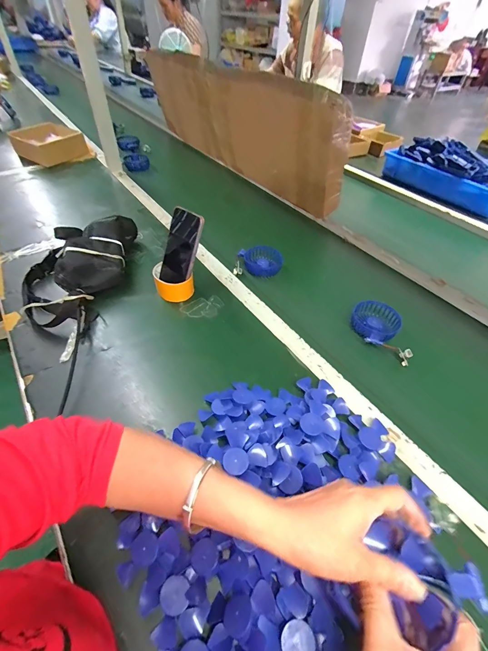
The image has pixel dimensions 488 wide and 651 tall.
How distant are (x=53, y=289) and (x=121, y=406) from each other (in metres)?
0.377

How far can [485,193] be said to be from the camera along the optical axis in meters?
0.851

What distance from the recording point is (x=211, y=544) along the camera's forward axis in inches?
12.76

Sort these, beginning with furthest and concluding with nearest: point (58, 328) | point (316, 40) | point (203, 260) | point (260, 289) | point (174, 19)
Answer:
point (174, 19), point (316, 40), point (260, 289), point (203, 260), point (58, 328)

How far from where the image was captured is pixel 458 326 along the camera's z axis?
712mm

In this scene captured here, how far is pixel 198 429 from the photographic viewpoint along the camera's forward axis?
42.6 centimetres

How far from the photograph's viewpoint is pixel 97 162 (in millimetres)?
1060

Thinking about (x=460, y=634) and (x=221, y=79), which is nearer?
(x=460, y=634)

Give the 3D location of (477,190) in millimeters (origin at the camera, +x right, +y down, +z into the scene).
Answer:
(677, -391, 868)

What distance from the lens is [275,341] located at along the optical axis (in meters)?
0.550

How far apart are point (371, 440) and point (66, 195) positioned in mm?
1061

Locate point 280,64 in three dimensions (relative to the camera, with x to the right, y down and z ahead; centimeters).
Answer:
(20.0, -142.8, 163.6)

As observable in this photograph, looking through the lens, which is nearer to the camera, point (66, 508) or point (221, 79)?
point (66, 508)

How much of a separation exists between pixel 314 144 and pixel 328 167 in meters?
0.067

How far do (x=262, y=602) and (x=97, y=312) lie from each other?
1.650 ft

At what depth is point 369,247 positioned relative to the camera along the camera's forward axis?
758 mm

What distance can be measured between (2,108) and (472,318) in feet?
6.326

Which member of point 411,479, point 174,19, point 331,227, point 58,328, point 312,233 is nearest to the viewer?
point 411,479

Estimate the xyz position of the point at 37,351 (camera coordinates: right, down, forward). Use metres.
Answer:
(-0.358, 0.045, 0.518)

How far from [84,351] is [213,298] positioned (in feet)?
0.833

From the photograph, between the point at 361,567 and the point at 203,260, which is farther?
the point at 203,260

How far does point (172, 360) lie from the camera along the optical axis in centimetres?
54.5

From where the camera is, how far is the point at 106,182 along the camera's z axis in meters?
1.019
